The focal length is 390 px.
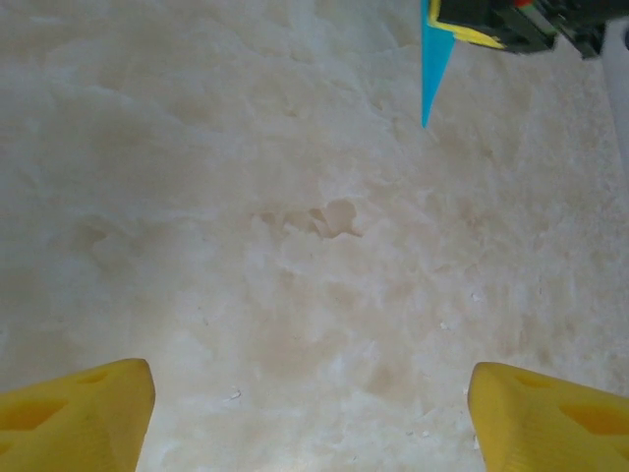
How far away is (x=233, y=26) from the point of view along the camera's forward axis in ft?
0.813

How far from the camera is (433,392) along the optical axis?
290 millimetres

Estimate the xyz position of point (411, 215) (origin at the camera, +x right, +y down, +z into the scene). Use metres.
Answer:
(0.083, -0.019, 0.310)

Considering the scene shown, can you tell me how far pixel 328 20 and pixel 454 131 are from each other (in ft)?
0.510

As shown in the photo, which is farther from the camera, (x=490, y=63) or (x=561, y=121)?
(x=561, y=121)

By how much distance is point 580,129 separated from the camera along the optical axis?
1.763ft

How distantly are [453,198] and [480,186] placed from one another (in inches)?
1.89

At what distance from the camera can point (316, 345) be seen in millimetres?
241

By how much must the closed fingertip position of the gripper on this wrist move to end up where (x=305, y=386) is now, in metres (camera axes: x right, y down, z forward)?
(-0.003, 0.054, 0.138)

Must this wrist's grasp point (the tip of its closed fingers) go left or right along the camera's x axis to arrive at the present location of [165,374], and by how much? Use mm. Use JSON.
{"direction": "left", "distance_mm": 71}

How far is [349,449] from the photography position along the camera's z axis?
0.788 ft

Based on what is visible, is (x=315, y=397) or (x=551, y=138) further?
(x=551, y=138)

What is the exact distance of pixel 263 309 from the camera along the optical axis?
0.739 ft

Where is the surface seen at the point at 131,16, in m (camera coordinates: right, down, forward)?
(-0.098, -0.123, 0.212)

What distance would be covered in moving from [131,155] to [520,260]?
367 millimetres

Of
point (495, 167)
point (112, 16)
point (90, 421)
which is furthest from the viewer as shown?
point (495, 167)

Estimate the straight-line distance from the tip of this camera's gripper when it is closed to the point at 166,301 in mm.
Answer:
126

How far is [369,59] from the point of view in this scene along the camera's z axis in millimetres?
314

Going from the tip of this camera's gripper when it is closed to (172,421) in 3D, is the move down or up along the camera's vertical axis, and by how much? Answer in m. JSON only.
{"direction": "down", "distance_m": 0.055}

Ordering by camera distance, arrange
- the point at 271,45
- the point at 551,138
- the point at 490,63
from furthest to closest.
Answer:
the point at 551,138 > the point at 490,63 > the point at 271,45

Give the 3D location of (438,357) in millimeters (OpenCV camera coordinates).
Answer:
(102, 92, 299)

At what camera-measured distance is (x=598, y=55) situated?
0.760 feet

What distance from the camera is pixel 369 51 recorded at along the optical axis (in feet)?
1.036

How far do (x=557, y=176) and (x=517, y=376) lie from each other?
481 millimetres

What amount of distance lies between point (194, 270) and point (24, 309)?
7.6 cm

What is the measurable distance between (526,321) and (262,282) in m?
0.289

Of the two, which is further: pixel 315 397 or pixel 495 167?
pixel 495 167
